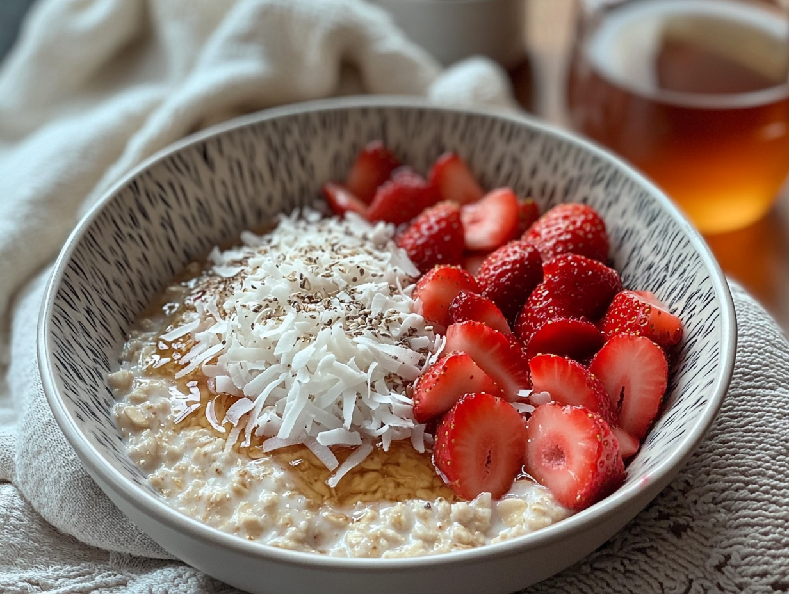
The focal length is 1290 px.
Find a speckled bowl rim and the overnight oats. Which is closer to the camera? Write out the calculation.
Speckled bowl rim: at (392, 564), depth ≈ 26.9 cm
Overnight oats: at (396, 369), depth ≈ 32.4 cm
Compare the depths: 26.9 < 32.4
Closer to the camera: speckled bowl rim
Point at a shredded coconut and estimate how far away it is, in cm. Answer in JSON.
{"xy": [313, 338], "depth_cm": 32.5}
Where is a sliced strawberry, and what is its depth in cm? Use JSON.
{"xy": [573, 454], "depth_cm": 29.8}
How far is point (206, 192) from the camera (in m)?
0.382
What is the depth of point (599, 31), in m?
0.455
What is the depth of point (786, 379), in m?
0.325
